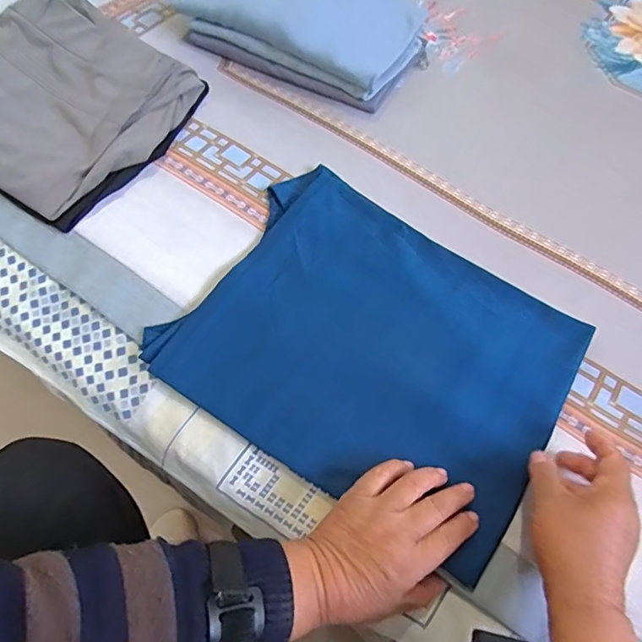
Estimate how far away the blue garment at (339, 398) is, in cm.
46.0
